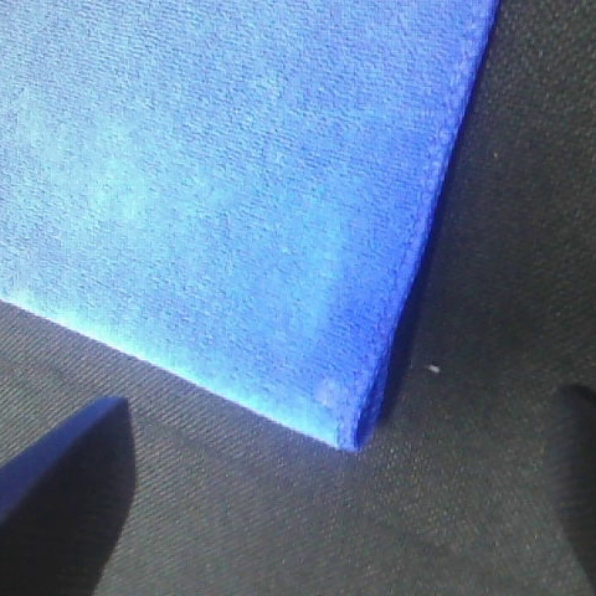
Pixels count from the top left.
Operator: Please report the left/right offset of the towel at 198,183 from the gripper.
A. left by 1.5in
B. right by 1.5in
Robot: A. left by 1.5in
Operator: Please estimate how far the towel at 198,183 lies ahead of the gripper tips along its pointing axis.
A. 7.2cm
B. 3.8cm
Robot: A. 7.2cm
